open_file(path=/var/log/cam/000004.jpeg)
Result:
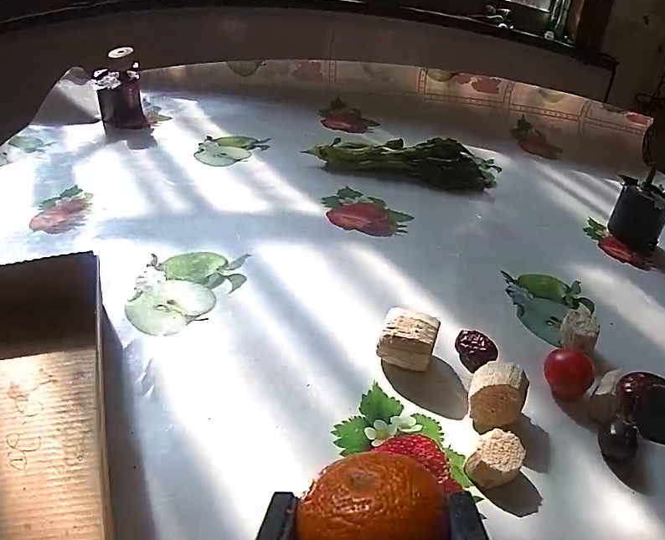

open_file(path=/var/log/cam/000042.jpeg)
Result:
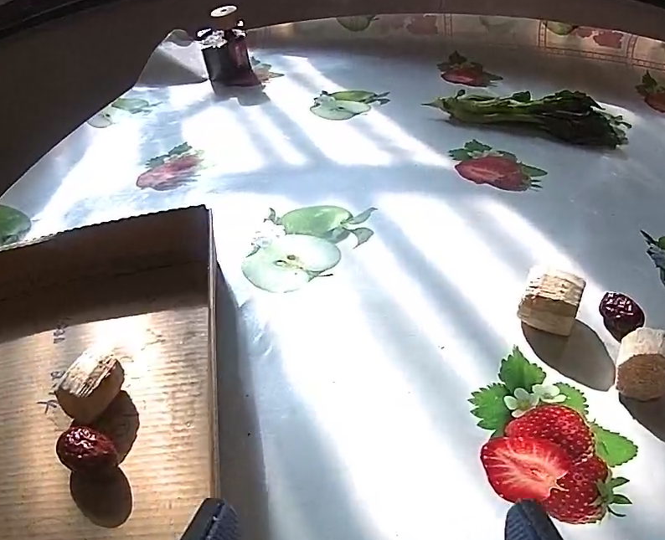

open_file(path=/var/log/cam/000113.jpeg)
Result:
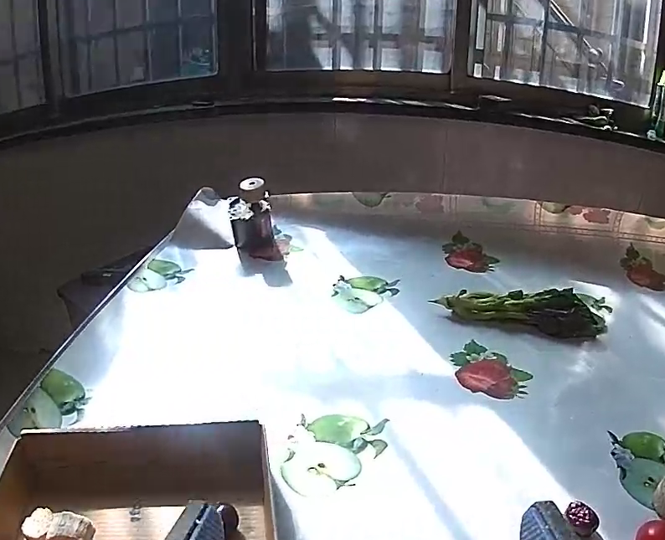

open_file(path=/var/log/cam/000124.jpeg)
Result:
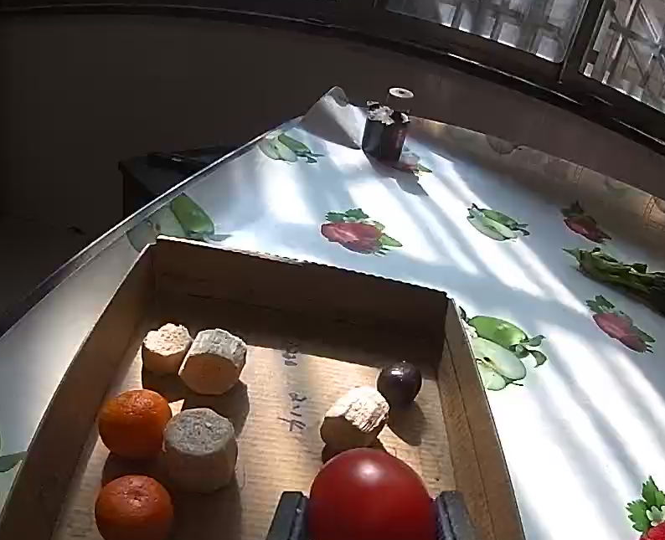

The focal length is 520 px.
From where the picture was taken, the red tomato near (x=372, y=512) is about 10 cm away.
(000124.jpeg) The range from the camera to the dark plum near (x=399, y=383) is 28 cm.
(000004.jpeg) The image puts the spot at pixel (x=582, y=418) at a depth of 27 cm.
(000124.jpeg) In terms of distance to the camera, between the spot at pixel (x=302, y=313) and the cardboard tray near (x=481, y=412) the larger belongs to the spot at pixel (x=302, y=313).
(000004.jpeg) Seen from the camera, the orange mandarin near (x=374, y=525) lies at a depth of 10 cm.
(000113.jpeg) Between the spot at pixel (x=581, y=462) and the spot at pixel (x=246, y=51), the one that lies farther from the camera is the spot at pixel (x=246, y=51).
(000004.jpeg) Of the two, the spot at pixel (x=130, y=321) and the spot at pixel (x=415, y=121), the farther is the spot at pixel (x=415, y=121).
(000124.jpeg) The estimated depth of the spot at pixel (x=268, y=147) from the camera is 59 cm.
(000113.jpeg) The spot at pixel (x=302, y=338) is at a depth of 52 cm.
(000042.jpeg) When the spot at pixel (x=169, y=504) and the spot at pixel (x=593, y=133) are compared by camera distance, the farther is the spot at pixel (x=593, y=133).
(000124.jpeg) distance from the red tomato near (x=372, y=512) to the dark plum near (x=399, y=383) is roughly 19 cm
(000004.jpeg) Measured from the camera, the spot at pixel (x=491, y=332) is 33 cm away.
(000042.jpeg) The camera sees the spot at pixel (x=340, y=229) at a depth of 33 cm.
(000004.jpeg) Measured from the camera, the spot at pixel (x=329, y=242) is 40 cm away.
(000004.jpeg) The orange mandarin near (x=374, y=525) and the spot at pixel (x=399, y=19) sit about 132 cm from each other.
